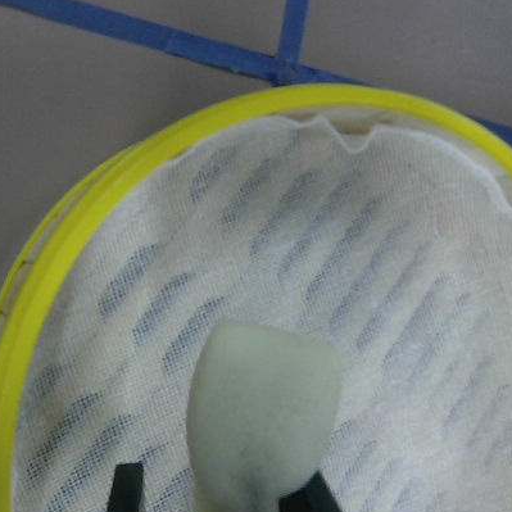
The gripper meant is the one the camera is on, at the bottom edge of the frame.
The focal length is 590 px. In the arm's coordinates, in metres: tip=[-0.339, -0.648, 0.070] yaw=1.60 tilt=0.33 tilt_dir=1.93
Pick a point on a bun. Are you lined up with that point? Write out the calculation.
Bun: at (263, 412)
Where the gripper would land: (216, 498)
Error right in the picture: about 0.010 m
Error up in the picture: about 0.024 m
Picture right, in the arm's axes = (cos(yaw), sin(yaw)) = (cos(1.60), sin(1.60)) = (-0.029, 1.000)
Picture up, in the arm's axes = (-sin(yaw), cos(yaw)) = (-1.000, -0.029)
Move = error right * picture right + error up * picture up = 0.010 * (-0.029, 1.000) + 0.024 * (-1.000, -0.029) = (-0.024, 0.009) m
Target = tip + move = (-0.339, -0.648) + (-0.024, 0.009) = (-0.363, -0.639) m
Distance to move = sqrt((-0.024)^2 + 0.009^2) = 0.026 m
Lined up (within 0.02 m)? 0.026 >= 0.02, so no
